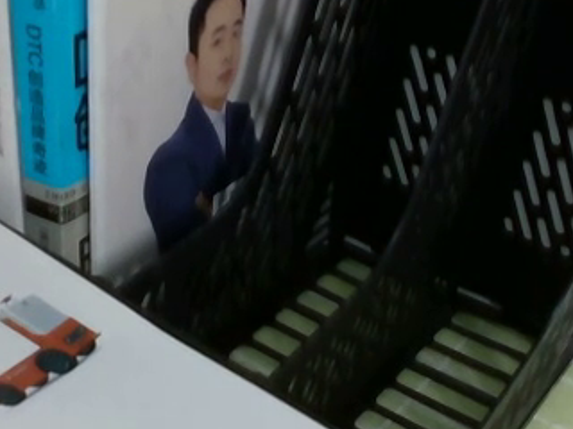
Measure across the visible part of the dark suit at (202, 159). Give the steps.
Physical size ≈ 7.5 cm
Edge pixels: (155, 231), (241, 102)
Size in pixels = √((241 - 155)² + (231 - 102)²) = 155 px
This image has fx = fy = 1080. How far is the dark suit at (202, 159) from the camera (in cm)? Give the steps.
Distance from the camera = focal length × physical size / size in pixels = 1080 × 7.5 / 155 = 52.3 cm
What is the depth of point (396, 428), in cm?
56.5
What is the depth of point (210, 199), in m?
0.541
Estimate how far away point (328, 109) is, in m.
0.578
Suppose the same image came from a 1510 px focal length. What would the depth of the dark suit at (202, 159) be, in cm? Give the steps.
Distance from the camera = focal length × physical size / size in pixels = 1510 × 7.5 / 155 = 73.1 cm
